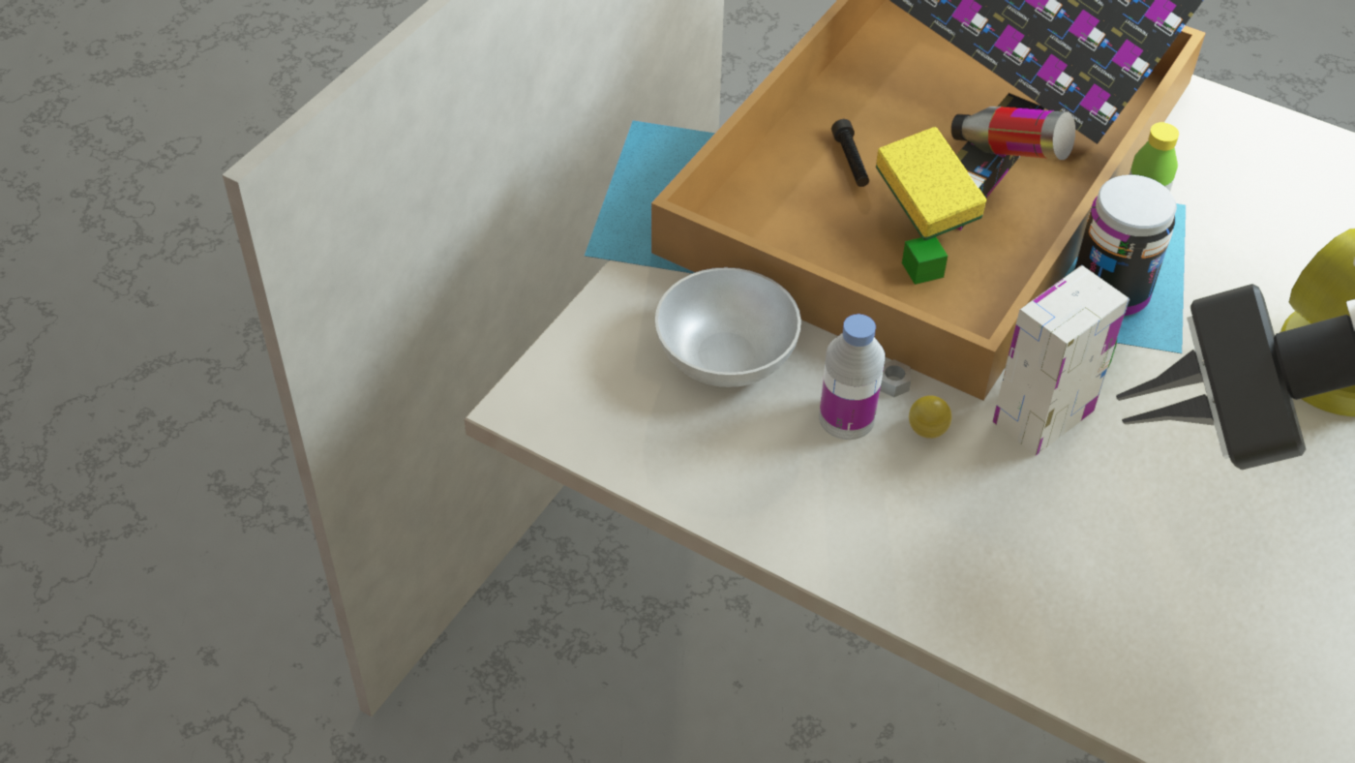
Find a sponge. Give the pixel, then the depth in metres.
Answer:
(930, 183), 1.810 metres

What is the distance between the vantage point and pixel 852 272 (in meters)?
1.828

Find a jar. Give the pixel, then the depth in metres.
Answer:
(1129, 236), 1.705 metres

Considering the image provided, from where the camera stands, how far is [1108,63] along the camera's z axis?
189.3 cm

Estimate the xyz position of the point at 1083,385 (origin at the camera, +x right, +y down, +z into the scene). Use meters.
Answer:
(0.396, 0.004, 1.641)

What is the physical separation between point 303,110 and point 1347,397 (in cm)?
108.3

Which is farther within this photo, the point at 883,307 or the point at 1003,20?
the point at 1003,20

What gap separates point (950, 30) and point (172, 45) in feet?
6.443

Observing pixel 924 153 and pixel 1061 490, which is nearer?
pixel 1061 490

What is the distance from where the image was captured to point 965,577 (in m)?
1.574

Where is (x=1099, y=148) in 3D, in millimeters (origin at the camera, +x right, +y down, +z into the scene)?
(494, -272, 1966)

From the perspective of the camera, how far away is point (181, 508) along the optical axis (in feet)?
8.563

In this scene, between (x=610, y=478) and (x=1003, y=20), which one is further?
(x=1003, y=20)

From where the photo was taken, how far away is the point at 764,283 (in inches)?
69.03

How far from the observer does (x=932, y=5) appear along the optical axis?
76.06 inches

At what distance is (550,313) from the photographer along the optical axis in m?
2.340

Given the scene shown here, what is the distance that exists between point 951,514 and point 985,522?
0.033m

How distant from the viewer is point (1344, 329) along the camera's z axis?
4.544 feet

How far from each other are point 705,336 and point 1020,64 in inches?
19.86
